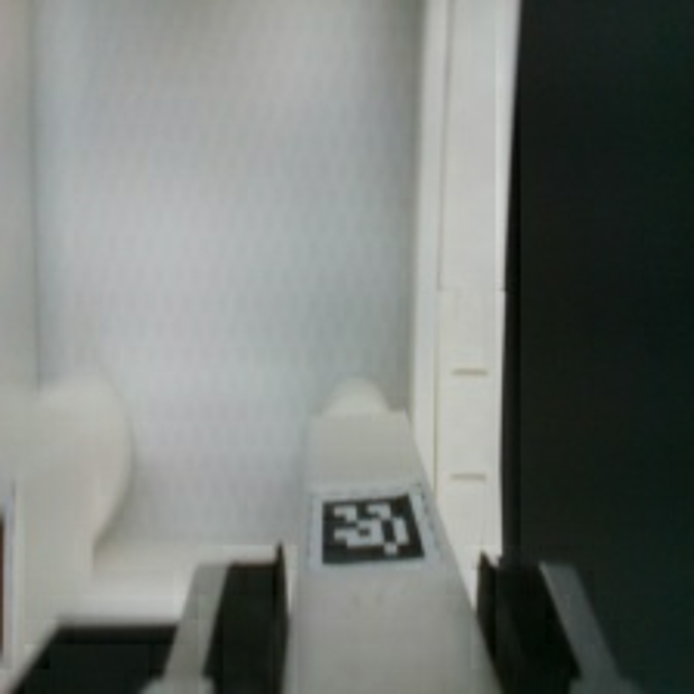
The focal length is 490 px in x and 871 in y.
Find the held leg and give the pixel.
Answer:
(373,512)

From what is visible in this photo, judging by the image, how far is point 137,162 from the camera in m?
0.182

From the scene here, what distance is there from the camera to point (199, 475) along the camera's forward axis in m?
0.192

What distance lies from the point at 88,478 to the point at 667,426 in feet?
0.693

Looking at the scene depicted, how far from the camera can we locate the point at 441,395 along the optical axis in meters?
0.162

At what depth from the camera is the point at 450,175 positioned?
15.7cm

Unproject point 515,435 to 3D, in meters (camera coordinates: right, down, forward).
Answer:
(0.064, 0.021, 0.191)

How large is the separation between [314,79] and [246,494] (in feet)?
0.305

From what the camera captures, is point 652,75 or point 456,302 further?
point 652,75

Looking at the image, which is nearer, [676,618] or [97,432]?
[97,432]

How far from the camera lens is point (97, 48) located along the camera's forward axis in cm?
17.8

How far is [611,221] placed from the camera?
18.5cm

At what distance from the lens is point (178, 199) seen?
183mm

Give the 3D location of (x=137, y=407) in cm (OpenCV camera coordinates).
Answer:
(-8.3, 1.4, 18.9)

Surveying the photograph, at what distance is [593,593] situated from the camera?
196 mm

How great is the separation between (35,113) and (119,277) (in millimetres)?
44

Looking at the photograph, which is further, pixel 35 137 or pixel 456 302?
pixel 35 137

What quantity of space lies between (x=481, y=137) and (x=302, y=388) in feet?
0.273
